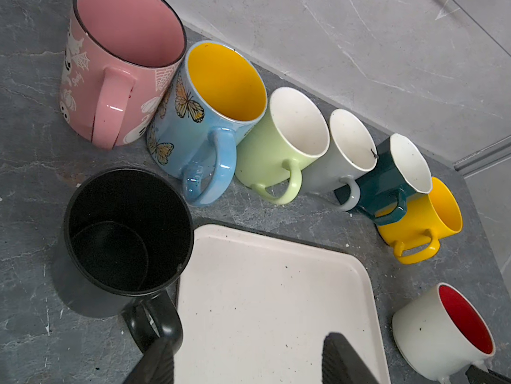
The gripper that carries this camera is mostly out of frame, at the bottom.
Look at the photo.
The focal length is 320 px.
Which side of the fingers is the black mug at pixel (127, 236) on, and how far over?
A) 10.8 cm left
B) 10.8 cm right
-> A) 10.8 cm left
Tell me how much farther the gripper must advance to line up with the black mug at pixel (127, 236).
A) 17.5 cm
B) 68.5 cm
C) 27.6 cm
D) 43.4 cm
-> A) 17.5 cm
